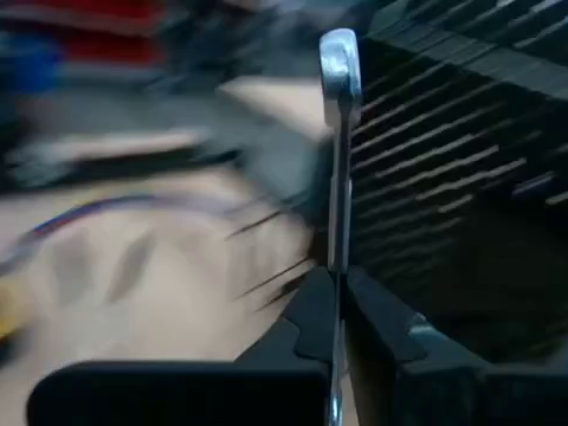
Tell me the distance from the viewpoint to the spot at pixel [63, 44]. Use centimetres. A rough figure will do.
Around 309 cm.
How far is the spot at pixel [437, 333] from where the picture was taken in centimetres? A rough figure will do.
Around 7 cm.
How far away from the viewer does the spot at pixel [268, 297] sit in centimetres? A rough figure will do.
Around 52 cm.
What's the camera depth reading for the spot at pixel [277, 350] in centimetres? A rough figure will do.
Around 6 cm.
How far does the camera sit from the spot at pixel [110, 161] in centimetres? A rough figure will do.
Around 72 cm.
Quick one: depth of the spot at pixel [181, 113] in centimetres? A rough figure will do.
Around 332 cm.
